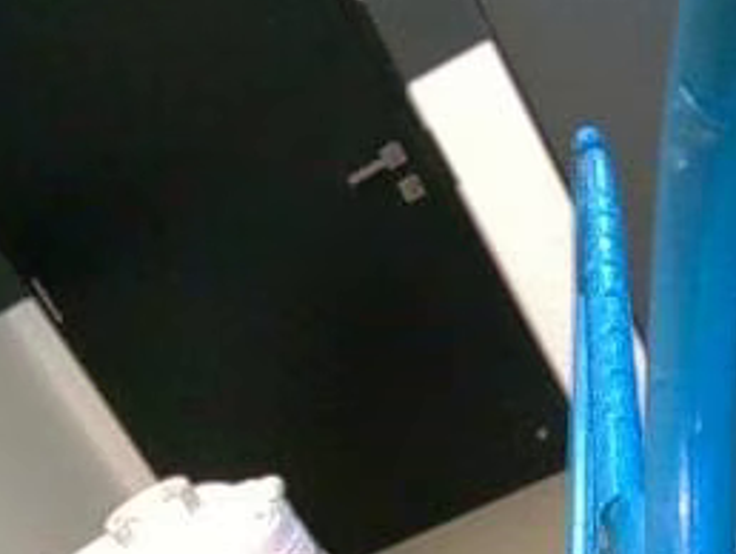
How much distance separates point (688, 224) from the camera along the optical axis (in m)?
0.07

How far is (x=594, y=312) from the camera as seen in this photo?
14.5 centimetres

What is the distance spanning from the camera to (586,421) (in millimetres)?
130

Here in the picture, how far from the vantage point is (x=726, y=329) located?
2.75 inches

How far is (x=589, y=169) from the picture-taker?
0.19 metres
